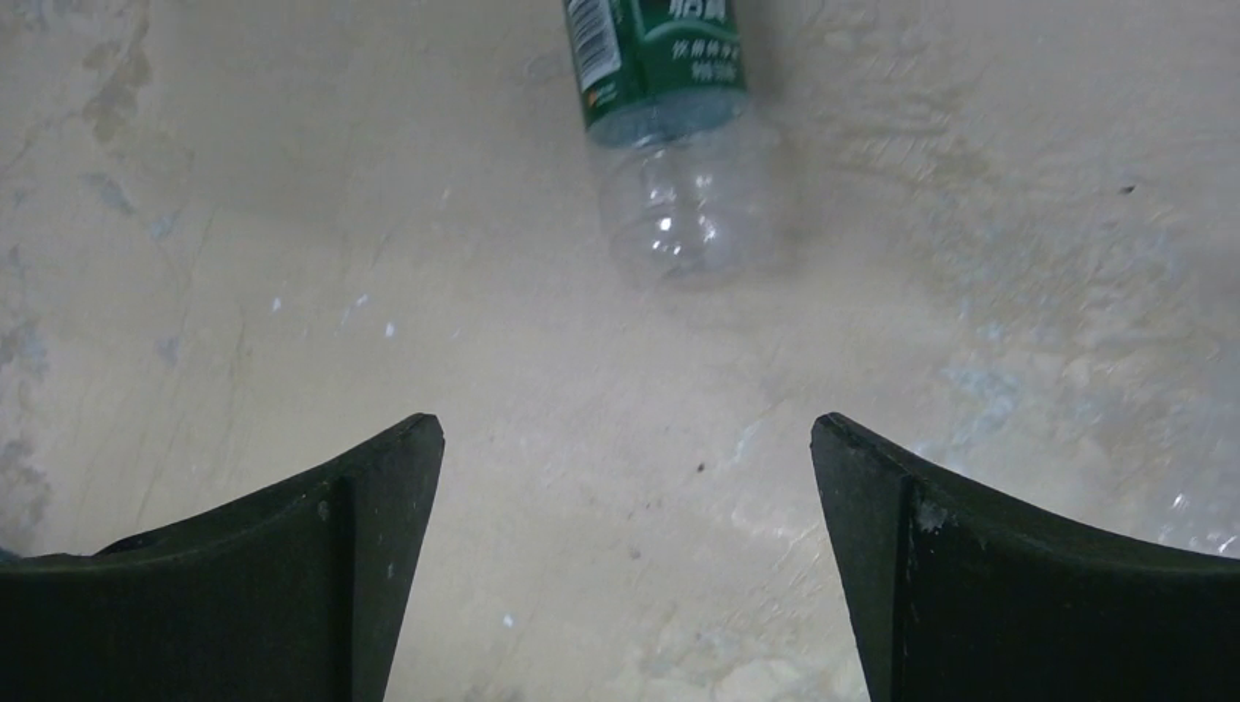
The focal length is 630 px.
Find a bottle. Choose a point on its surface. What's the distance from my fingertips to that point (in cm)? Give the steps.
Where the fingertips would meet: at (625, 426), depth ≈ 15.0 cm
Bottle: at (673, 127), depth ≈ 21.9 cm
Ahead = object depth − fingertip depth = 21.9 − 15.0 = 6.9 cm
Right of the fingertips ≈ 1.6 cm
Down from the fingertips ≈ -9.6 cm
Distance = √(ahead² + right² + down²) = √(6.9² + 1.6² + (-9.6)²) = 11.9 cm
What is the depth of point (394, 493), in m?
0.12
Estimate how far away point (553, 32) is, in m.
0.28
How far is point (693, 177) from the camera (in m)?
0.27
